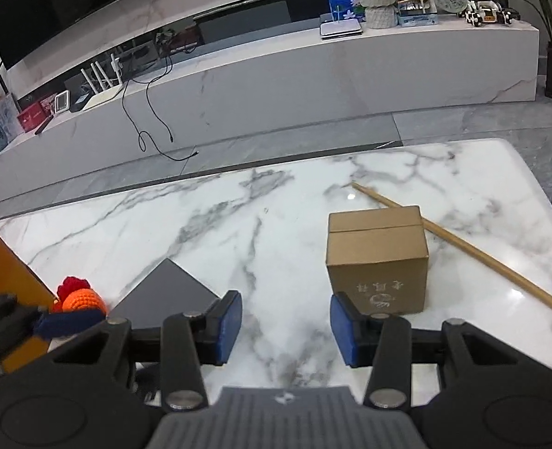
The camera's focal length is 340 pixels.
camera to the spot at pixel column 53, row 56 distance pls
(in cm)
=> 135.0 centimetres, roughly.
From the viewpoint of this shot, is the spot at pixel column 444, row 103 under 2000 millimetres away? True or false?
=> True.
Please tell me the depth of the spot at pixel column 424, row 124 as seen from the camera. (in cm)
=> About 107.7 centimetres.
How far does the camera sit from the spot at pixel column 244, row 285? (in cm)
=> The depth is 27.3 centimetres.
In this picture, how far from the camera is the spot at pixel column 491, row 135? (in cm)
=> The camera is 94.4 centimetres from the spot at pixel column 491, row 135.
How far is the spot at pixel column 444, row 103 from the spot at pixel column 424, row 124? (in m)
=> ~0.152 metres
